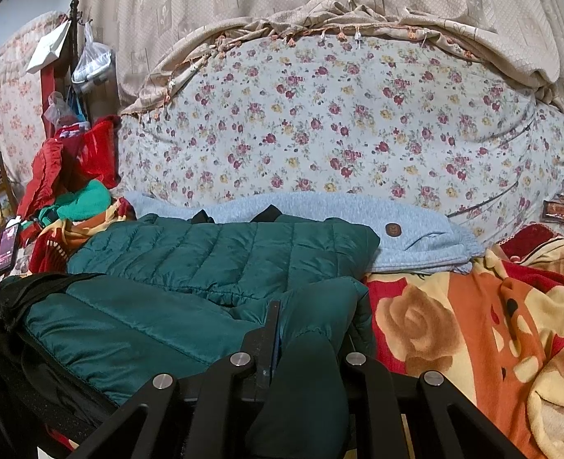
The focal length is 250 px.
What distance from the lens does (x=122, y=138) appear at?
750mm

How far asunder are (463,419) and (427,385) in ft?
0.06

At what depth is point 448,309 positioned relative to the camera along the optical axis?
233 mm

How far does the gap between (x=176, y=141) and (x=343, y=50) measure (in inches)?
20.75

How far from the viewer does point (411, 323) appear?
0.791 feet

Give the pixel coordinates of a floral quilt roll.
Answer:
[331, 138]

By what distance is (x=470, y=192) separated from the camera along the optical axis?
421 millimetres

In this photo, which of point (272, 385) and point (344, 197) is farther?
point (344, 197)

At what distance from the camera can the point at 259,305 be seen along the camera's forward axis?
211 millimetres

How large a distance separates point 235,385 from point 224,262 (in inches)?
7.97

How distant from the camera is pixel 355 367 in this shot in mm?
71

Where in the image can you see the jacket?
[216,258]

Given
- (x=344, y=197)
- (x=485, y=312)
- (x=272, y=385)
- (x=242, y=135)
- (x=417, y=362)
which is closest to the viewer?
(x=272, y=385)

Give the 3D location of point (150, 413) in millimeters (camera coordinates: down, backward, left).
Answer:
(48, -48, 36)

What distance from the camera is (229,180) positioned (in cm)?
57.8

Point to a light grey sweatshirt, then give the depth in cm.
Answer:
[392, 221], 41.4 cm

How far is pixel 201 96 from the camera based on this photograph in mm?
628

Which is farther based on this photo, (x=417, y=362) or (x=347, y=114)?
(x=347, y=114)

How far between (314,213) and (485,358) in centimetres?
36.1

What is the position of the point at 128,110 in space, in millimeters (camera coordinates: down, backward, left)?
(-452, -754, 573)
